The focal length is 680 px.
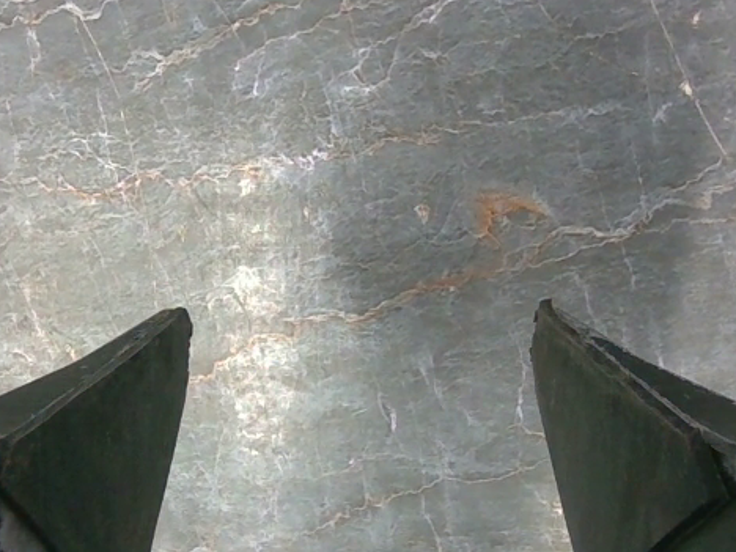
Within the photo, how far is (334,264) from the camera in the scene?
0.635ft

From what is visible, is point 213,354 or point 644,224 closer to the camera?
point 644,224

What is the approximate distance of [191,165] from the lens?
0.197 meters

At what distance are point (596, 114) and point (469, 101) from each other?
32mm

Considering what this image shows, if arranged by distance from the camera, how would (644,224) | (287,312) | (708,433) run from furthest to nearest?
(287,312) → (644,224) → (708,433)

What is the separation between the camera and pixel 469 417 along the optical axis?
19.4cm

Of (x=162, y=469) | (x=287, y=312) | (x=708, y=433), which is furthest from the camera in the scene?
(x=287, y=312)

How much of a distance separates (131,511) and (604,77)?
5.64 inches

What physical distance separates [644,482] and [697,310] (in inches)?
3.89

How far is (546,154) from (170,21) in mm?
111

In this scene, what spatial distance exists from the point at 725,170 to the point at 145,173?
0.158 m

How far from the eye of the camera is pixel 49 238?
212mm

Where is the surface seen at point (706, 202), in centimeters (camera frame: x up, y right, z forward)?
(1.9, 8.5, 16.9)

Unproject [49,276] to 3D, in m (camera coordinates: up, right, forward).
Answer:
(0.000, -0.101, 0.215)

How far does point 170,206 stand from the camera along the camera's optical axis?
201mm

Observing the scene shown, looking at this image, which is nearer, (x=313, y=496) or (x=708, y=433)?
(x=708, y=433)

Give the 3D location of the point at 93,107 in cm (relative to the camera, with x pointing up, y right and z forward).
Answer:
(5.0, -8.2, 20.0)

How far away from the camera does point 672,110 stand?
16.6 centimetres

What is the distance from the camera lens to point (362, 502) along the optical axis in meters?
0.206

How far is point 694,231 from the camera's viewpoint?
17.1 centimetres

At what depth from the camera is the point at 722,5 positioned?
159 millimetres

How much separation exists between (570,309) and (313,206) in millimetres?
75
